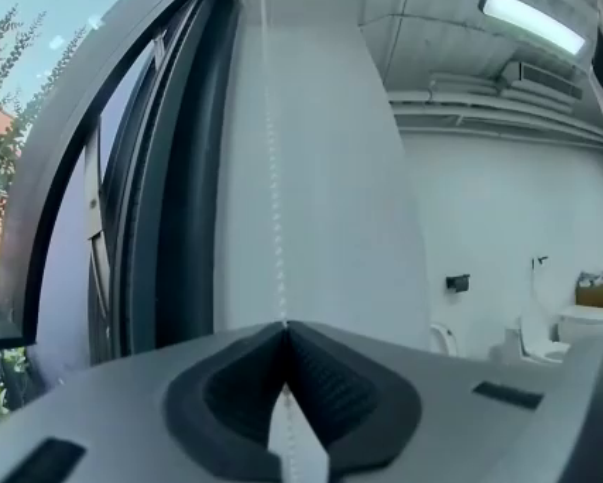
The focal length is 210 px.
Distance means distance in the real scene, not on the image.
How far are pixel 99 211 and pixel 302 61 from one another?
345mm

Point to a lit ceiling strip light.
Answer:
(534, 20)

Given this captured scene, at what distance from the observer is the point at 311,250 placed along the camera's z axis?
0.221m

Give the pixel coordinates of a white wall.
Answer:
(493, 215)

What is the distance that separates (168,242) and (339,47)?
1.228 feet

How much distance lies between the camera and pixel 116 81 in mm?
205

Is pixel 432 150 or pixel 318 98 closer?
pixel 318 98

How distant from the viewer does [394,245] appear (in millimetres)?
214

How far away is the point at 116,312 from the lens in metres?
0.141

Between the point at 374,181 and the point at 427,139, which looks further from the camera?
the point at 427,139

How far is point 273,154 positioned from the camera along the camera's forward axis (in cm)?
24.0

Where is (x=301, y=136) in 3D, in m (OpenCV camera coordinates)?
(0.001, -0.128, 0.240)

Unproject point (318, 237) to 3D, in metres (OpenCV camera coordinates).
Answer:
(0.018, -0.004, 0.222)

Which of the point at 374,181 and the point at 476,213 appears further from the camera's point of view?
the point at 476,213

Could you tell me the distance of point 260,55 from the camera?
26.9 centimetres

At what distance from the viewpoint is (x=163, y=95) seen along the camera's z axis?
17.4 centimetres

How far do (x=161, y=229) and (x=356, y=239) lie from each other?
20.4 centimetres

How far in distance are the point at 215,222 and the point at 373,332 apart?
20.7 centimetres

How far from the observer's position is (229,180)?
24.1 cm
